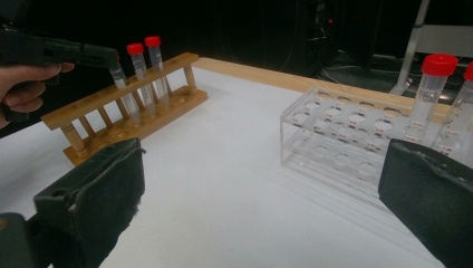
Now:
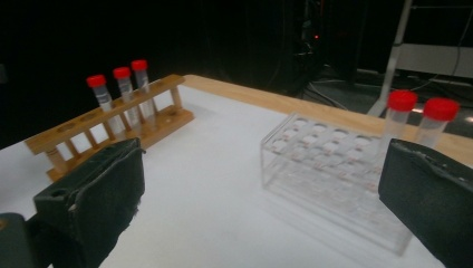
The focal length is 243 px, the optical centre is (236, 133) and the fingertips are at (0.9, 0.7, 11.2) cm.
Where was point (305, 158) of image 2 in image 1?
[328, 130]
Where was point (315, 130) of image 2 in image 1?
[338, 103]
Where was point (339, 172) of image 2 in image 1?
[367, 143]
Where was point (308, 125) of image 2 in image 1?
[330, 98]
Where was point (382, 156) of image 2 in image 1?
[413, 127]
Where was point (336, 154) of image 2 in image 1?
[362, 126]
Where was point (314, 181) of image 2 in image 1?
[337, 155]
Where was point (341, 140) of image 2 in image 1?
[367, 112]
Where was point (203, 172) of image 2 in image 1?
[219, 150]
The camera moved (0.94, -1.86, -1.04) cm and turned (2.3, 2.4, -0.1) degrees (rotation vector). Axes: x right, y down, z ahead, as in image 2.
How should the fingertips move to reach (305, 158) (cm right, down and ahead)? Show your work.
Match in image 1: (328, 130)
Lens distortion: small
Corrected for the turn = (328, 130) rotated by (-2.3, -2.4, 0.1) degrees = (317, 140)
Shift in y = 140 - 158 = -18 px
Pixels from centre = 140 - 133 = 7 px
Depth = (focal length * move down - pixels from centre * move ahead) / shift = (243 * (-1.86) - 7 * (-1.04)) / (-18) = (-451.98 - (-7.28)) / (-18) = -444.7 / (-18) = 24.7 cm
Right of the camera = (x - centre x) * depth / focal length = (305 - 236) * 24.7 / 243 = 7.0 cm
Down from the camera = (y - centre y) * depth / focal length = (158 - 133) * 24.7 / 243 = 2.5 cm
From the fingertips = (right, down, depth) - fingertips = (7.0, 2.5, 24.7) - (0.9, 0.7, 11.2) = (6.1, 1.8, 13.5) cm
Between the fingers? no
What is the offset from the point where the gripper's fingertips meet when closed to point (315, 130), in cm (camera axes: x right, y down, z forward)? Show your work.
Match in image 1: (338, 103)
Lens distortion: small
Corrected for the turn = (338, 103) rotated by (-2.3, -2.4, 0.1) degrees = (326, 113)
Shift in y = 113 - 130 = -17 px
Pixels from centre = 113 - 133 = -20 px
Depth = (focal length * move down - pixels from centre * move ahead) / shift = (243 * (-1.86) - (-20) * (-1.04)) / (-17) = (-451.98 - 20.8) / (-17) = -472.78 / (-17) = 27.8 cm
Right of the camera = (x - centre x) * depth / focal length = (315 - 236) * 27.8 / 243 = 9.0 cm
Down from the camera = (y - centre y) * depth / focal length = (130 - 133) * 27.8 / 243 = -0.3 cm
From the fingertips = (right, down, depth) - fingertips = (9.0, -0.3, 27.8) - (0.9, 0.7, 11.2) = (8.1, -1.0, 16.6) cm
Between the fingers? no
